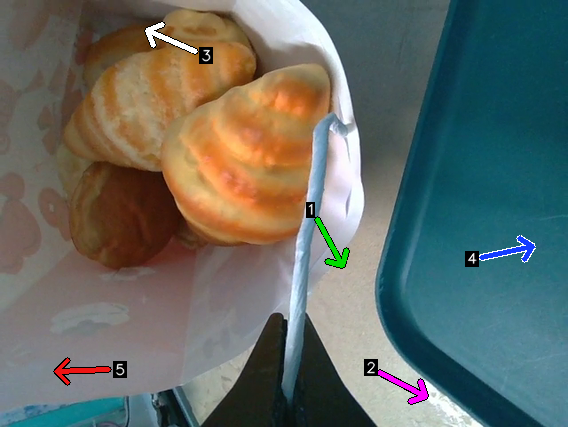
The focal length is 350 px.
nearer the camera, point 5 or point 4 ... Point 4
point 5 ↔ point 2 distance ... 17.5 centimetres
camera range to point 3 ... 20.8 centimetres
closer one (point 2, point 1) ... Point 2
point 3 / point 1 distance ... 18.6 centimetres
